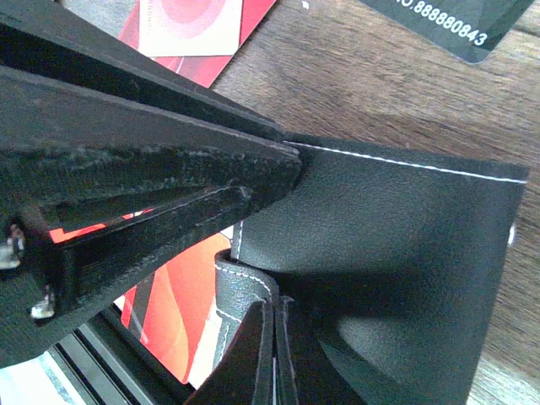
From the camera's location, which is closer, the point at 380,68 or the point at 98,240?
the point at 98,240

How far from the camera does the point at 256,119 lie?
3.38 inches

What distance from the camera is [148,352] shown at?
190 mm

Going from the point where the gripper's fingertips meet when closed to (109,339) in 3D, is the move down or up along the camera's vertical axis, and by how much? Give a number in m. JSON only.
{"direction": "down", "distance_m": 0.050}

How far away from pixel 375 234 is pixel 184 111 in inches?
2.23

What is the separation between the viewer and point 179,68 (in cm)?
13.3

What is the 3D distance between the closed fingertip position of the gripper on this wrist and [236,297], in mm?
18

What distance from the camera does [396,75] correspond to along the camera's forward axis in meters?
0.09

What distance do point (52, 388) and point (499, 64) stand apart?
1.044 ft

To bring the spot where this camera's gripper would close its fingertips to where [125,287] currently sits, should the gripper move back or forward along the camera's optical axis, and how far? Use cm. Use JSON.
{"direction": "back", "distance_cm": 2.0}

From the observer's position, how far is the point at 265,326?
7.6 cm

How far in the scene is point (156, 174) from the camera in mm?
56

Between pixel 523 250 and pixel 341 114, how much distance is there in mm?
61

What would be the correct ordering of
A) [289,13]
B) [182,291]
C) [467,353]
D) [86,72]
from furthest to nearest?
1. [182,291]
2. [289,13]
3. [467,353]
4. [86,72]

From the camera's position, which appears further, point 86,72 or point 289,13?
point 289,13

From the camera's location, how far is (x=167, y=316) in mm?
163

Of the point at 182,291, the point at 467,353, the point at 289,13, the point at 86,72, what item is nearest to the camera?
the point at 86,72

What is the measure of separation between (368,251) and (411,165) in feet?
0.08

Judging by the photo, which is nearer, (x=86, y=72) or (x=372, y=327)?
(x=86, y=72)

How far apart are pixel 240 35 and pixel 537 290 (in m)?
0.12

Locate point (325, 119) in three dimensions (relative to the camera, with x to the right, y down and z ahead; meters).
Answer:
(0.018, -0.027, 0.106)

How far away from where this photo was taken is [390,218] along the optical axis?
0.08 meters

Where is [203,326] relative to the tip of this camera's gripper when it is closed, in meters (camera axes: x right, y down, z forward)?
(-0.031, 0.022, 0.055)

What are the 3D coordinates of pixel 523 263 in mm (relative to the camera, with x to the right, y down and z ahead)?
(65, 16, 83)

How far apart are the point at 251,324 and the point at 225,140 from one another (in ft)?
0.14

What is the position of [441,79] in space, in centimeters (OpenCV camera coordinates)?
(4.6, -3.3, 8.7)

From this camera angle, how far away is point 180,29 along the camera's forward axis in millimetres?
129
